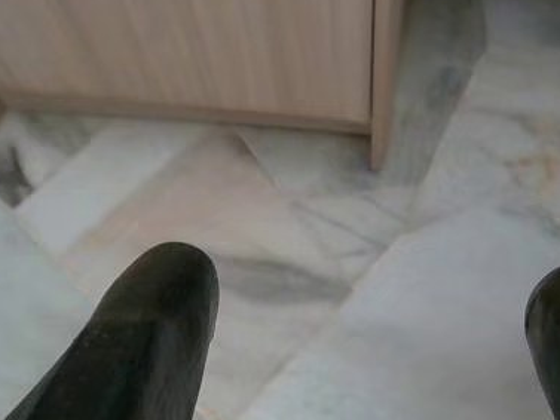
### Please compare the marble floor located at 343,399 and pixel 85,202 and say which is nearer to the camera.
the marble floor located at 343,399

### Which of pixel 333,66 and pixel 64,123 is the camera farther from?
pixel 64,123

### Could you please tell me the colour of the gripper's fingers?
Black

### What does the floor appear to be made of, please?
The floor appears to be made of marble or marble-look tiles.

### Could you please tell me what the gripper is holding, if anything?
Nothing

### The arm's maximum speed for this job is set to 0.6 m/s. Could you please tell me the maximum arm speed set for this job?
The maximum arm speed for this job is 0.6 m/s.

